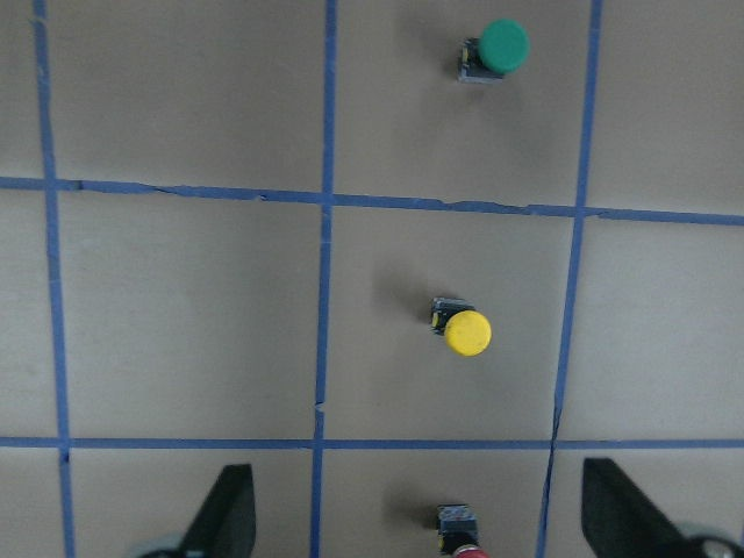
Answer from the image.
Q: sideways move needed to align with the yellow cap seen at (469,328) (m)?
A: 0.065 meters right
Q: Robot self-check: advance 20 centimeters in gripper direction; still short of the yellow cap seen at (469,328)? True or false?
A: true
